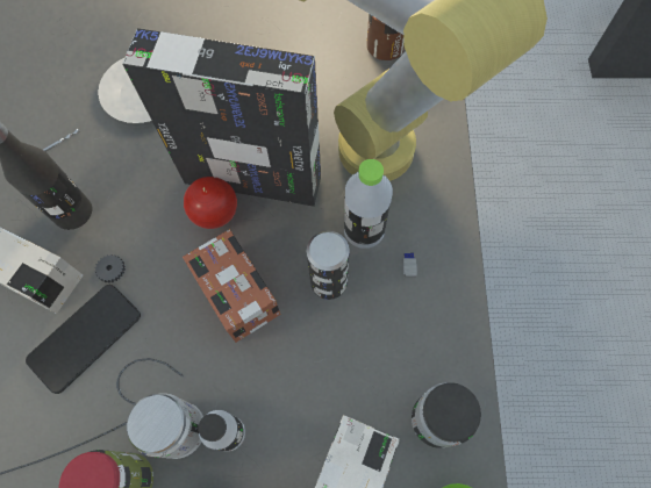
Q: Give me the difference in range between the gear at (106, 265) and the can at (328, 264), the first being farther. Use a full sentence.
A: The gear at (106, 265) is farther from the camera than the can at (328, 264) by 5in.
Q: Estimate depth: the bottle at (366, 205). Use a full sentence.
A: The bottle at (366, 205) is at a depth of 28in.
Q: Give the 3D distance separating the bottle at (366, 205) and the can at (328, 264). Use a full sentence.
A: Measured point to point, the bottle at (366, 205) and the can at (328, 264) are 4in apart.
